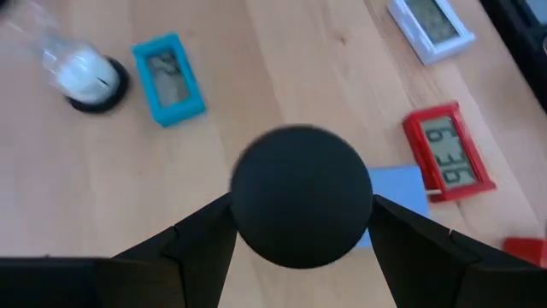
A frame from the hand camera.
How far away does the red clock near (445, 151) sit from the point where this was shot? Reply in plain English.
Around 181 mm.

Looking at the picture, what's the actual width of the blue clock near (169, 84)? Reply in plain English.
I'd estimate 35 mm.

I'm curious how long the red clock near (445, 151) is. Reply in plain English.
It's about 61 mm long.

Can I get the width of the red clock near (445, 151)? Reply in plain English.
Probably around 38 mm.

